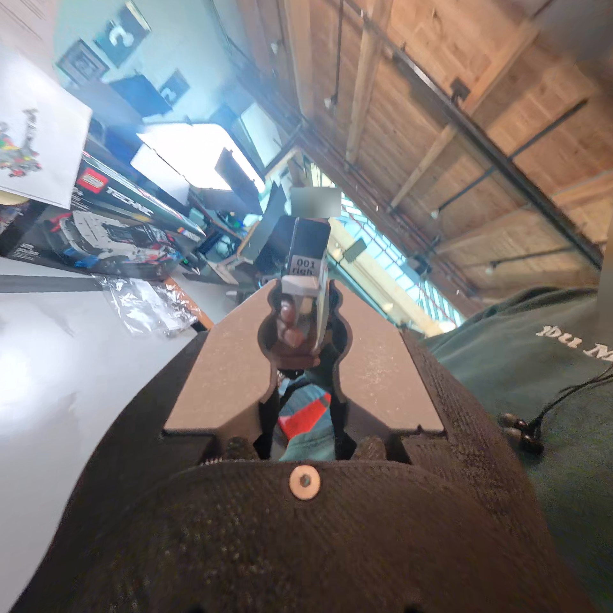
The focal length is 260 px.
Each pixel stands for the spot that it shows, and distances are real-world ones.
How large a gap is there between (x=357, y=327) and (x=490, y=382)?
9.82 inches

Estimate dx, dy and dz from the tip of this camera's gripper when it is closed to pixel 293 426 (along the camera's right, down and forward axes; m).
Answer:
(-0.118, 1.115, 2.201)

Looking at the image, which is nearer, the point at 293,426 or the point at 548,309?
the point at 548,309

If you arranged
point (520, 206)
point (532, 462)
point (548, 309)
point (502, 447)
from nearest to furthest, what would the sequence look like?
1. point (502, 447)
2. point (532, 462)
3. point (548, 309)
4. point (520, 206)

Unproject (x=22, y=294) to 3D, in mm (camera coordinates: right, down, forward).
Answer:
(-543, -24, 492)

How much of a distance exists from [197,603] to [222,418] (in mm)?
32

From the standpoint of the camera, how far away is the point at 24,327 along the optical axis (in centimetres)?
44.9

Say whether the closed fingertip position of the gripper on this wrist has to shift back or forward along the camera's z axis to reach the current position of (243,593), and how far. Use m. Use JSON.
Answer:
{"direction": "back", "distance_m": 0.115}

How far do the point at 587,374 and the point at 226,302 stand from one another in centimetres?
112.8

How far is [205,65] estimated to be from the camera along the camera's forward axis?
4.857m

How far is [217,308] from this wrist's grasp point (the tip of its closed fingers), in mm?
957

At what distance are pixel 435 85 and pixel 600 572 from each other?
10.084ft

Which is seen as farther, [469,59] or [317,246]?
[469,59]

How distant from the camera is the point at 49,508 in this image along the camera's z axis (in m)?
0.312

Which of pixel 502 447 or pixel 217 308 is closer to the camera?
pixel 502 447

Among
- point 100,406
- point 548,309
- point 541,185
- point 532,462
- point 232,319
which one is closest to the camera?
point 232,319

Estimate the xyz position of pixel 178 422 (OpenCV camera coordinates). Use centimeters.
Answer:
(-3.2, 2.9, 6.4)

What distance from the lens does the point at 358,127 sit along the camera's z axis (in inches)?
158.07

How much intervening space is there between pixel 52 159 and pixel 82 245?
214 mm

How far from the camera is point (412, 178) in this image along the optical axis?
3716 mm

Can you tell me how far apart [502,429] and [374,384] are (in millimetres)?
225

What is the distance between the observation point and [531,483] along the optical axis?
188 mm

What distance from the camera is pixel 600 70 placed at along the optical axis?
89.9cm

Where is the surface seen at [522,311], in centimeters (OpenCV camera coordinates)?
(26.9, 0.6, 32.1)

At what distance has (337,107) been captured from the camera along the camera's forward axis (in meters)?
4.367

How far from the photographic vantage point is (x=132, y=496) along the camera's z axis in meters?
0.051

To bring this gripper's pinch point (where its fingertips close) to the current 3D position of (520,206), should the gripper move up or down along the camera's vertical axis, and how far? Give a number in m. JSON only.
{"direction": "up", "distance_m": 1.139}
